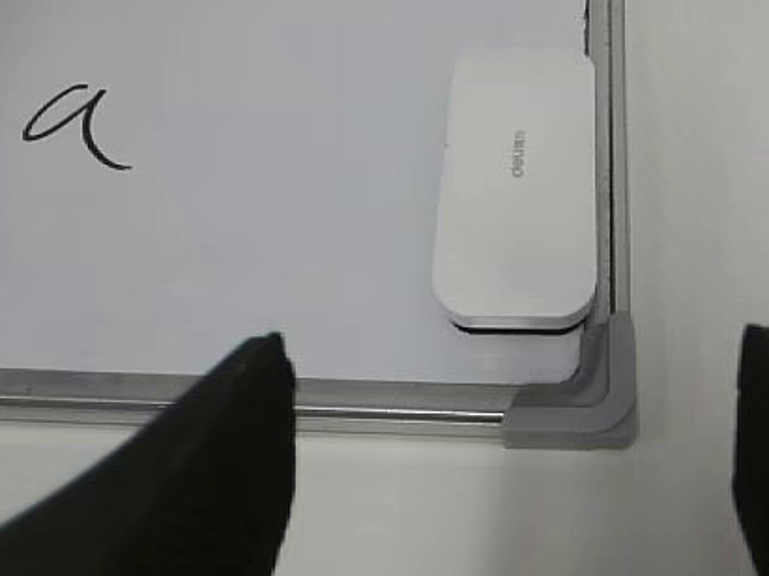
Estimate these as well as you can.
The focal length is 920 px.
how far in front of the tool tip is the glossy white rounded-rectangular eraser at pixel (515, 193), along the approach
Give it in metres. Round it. 0.26 metres
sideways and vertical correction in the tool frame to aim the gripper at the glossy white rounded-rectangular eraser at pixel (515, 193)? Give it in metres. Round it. right by 0.01 metres, then down by 0.09 metres
